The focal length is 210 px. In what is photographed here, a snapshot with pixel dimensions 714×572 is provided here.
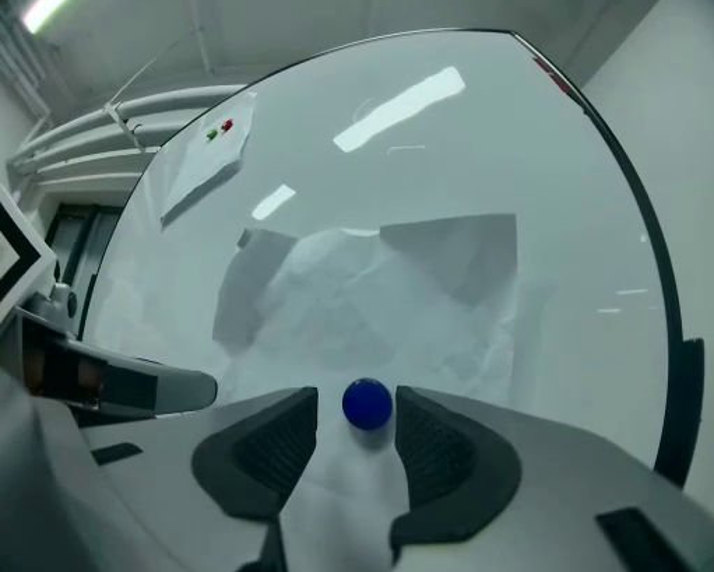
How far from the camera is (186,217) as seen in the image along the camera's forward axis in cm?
25.5

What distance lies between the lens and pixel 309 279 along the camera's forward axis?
0.494 feet

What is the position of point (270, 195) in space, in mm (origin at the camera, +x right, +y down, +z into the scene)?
(-90, -94, 200)

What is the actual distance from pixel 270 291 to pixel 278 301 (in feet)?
0.041

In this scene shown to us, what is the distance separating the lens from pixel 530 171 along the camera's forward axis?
0.125m

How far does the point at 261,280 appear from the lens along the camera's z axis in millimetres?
162

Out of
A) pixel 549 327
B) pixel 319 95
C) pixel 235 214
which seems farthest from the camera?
pixel 319 95

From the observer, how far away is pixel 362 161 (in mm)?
175

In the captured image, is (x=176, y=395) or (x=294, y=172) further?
(x=294, y=172)

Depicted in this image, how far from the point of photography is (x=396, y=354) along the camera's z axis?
0.119 meters

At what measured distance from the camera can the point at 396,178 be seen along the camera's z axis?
15.8 cm

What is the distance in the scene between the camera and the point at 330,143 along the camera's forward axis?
0.647 ft

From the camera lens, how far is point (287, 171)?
0.204 metres

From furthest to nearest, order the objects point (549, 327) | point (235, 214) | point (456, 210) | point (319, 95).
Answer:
point (319, 95) > point (235, 214) > point (456, 210) > point (549, 327)

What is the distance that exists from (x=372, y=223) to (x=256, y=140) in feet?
0.827

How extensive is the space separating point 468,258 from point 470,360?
57mm

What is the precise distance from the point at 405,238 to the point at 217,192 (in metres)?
0.266

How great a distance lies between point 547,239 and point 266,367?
21.4 cm

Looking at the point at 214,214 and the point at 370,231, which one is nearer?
the point at 370,231

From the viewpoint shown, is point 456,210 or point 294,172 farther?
point 294,172

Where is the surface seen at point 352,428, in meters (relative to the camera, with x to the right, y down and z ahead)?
(-0.003, 0.086, 0.113)

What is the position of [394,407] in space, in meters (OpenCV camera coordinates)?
(0.021, 0.069, 0.110)

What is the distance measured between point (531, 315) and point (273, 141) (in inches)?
12.88
